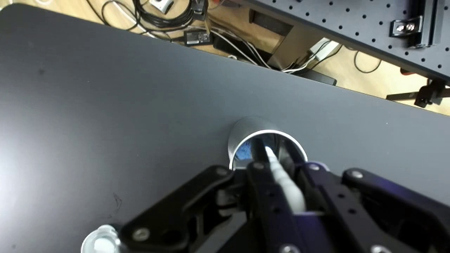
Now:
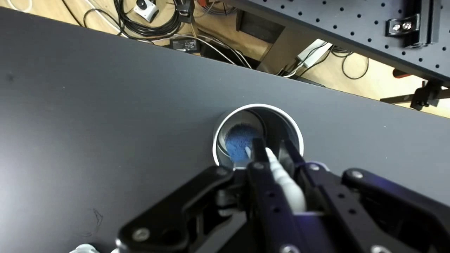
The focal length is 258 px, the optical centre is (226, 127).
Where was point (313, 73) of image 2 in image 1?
[325, 66]
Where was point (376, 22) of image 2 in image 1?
[380, 23]
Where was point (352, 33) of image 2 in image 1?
[357, 33]
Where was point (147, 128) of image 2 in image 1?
[162, 120]
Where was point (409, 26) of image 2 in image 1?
[412, 28]
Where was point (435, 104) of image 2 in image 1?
[438, 103]
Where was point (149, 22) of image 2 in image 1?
[164, 13]
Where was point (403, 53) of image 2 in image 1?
[406, 53]
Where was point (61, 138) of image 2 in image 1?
[85, 128]
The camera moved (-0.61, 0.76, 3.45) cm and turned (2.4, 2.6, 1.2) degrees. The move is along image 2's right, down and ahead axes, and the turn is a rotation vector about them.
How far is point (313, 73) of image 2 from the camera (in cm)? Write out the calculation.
Match in image 1: (325, 66)
Lens distortion: small
With the camera's turn undone = (325, 66) rotated by (-2.4, -2.6, -1.2) degrees = (310, 76)
Parallax in x = 310 − 313 = -3 px, too small to triangulate
Estimated depth ≈ 120.6 cm
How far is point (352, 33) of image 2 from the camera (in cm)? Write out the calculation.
Match in image 1: (357, 33)
Lens distortion: small
With the camera's turn undone = (357, 33) rotated by (-2.4, -2.6, -1.2) degrees = (339, 44)
Parallax in x = 339 − 352 = -13 px
Pixels from centre = 339 − 226 = 113 px
Depth = (focal length × move right − pixels from centre × move ahead) / parallax = (258 × (-0.61) − 113 × 3.45) / (-13) = (-157.38 − 389.85) / (-13) = -547.23 / (-13) = 42.1 cm
